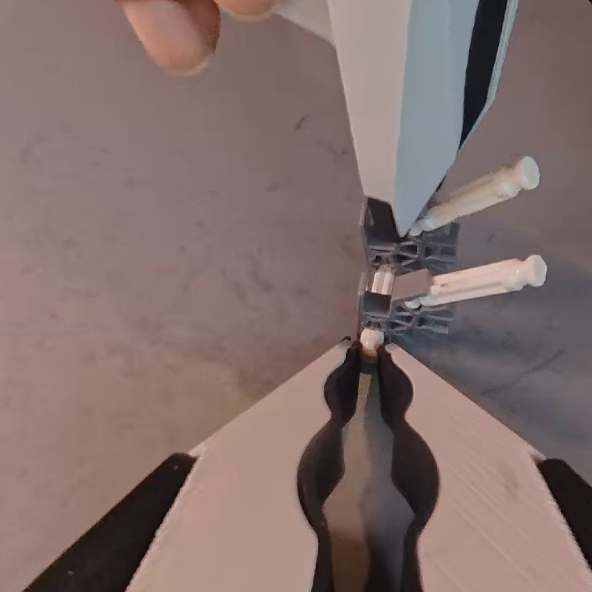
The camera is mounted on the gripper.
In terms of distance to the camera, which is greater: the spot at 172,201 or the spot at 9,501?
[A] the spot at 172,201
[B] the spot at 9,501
[A] the spot at 172,201
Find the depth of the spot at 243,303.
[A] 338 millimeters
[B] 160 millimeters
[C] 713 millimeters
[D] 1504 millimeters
[B] 160 millimeters
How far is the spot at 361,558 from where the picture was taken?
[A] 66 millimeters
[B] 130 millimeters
[B] 130 millimeters
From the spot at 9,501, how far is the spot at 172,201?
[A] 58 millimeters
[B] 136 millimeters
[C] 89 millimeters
[C] 89 millimeters
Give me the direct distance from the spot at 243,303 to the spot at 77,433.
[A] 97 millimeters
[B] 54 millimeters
[B] 54 millimeters
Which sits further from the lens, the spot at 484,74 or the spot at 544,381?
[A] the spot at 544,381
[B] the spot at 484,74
[A] the spot at 544,381
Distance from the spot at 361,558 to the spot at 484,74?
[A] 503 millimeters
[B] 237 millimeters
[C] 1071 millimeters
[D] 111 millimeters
[D] 111 millimeters
